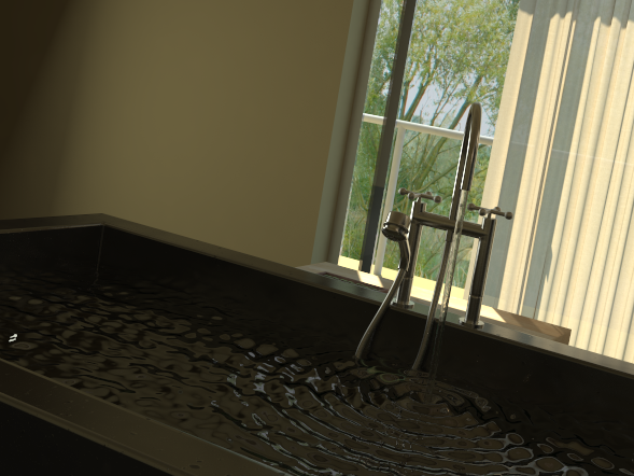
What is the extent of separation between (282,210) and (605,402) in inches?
123

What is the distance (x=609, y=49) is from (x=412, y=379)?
2449mm

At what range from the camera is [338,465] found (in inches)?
57.9

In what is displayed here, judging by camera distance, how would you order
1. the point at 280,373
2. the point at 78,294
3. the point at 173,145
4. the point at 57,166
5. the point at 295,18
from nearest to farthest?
the point at 280,373
the point at 78,294
the point at 295,18
the point at 173,145
the point at 57,166

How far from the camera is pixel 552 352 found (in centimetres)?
187

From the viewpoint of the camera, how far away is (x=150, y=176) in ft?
17.2

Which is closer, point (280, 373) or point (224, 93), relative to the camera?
point (280, 373)

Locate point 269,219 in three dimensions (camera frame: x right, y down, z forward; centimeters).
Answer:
(-24, -10, 486)

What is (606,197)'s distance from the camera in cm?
393

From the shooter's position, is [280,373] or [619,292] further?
[619,292]

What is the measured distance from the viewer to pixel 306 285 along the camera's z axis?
2151 millimetres

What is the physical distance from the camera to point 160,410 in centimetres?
158

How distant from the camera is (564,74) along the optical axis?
3.98 meters

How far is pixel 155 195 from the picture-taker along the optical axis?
5.23m

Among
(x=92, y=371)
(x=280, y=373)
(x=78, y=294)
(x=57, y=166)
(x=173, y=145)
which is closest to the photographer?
(x=92, y=371)

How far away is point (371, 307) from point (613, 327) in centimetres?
220

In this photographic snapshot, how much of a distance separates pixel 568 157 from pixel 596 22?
583 millimetres

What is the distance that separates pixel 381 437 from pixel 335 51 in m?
3.24

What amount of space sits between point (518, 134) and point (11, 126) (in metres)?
3.16

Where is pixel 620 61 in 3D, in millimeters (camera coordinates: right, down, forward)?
(1263, -731, 3867)

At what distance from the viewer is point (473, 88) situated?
14.5 feet

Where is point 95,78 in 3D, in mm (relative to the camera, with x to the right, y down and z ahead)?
(-1242, -899, 5395)
